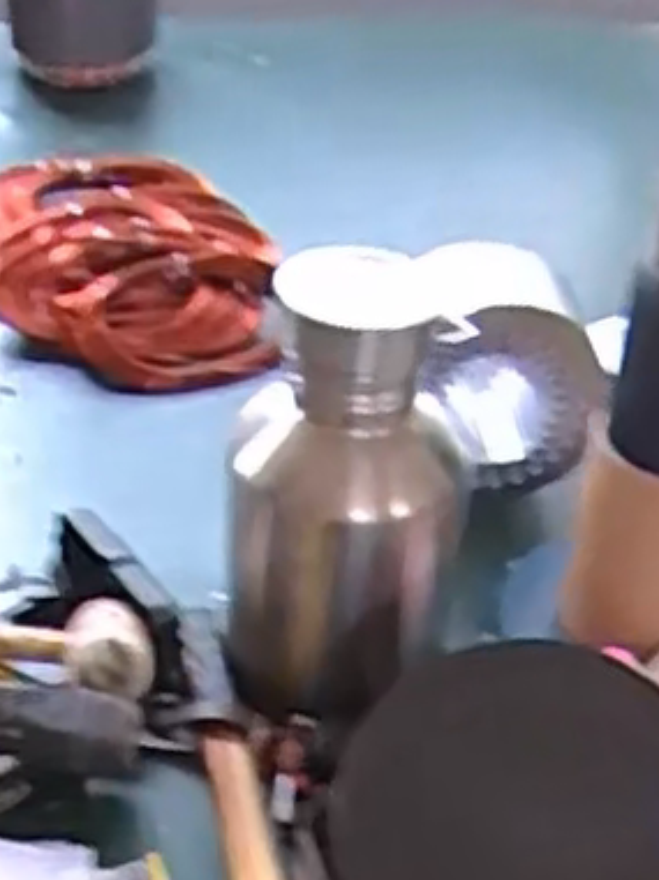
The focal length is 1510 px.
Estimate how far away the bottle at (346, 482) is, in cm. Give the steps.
Edge pixels: (349, 244), (343, 720)
Real span ~ 24.3 cm
Apparent span = sqrt((349 - 343)**2 + (720 - 244)**2) = 476 px
Distance from the camera = focal length * real span / apparent span = 1510 * 24.3 / 476 = 77.1 cm
